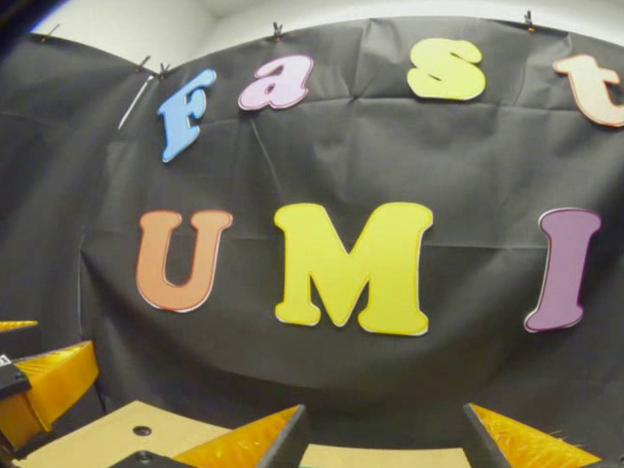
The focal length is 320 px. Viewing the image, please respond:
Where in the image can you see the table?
(102,444)

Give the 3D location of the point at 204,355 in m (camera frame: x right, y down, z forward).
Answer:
(-0.287, 0.326, 0.701)

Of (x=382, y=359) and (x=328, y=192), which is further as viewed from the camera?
(x=328, y=192)

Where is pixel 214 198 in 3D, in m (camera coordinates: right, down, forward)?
(-0.258, -0.109, 0.794)

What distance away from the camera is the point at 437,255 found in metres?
0.587

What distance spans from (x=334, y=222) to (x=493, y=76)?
2.002 feet

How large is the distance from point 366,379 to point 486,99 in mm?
810

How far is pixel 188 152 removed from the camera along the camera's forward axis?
2.852ft

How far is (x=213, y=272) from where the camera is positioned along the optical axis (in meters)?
0.738

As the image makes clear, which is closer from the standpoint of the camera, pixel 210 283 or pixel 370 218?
pixel 370 218

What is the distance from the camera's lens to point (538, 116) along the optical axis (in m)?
0.564

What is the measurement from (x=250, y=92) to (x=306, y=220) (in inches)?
20.52

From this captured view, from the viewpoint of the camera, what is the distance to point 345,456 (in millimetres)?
536

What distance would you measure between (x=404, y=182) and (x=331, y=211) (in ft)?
0.568

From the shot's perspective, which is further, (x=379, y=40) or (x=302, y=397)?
(x=379, y=40)

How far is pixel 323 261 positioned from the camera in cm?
66.8

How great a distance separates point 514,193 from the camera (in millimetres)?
561

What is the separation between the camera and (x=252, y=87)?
2.819 feet
